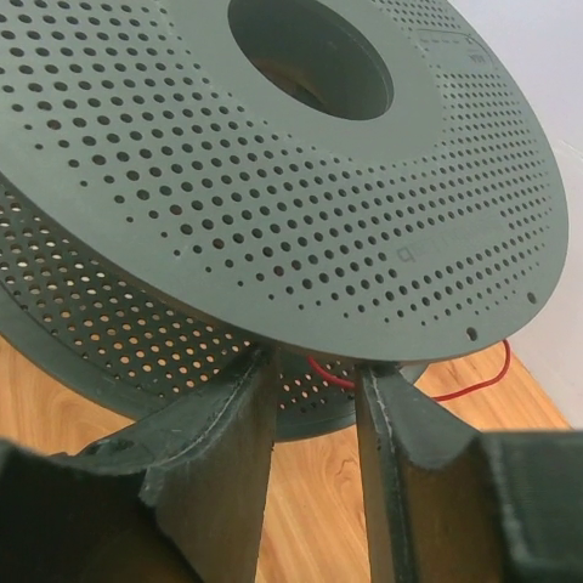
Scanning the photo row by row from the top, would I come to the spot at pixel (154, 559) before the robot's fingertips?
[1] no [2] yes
[1]
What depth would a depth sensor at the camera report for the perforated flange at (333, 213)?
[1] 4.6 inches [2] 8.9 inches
[1]
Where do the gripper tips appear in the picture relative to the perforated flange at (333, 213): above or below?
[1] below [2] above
[1]
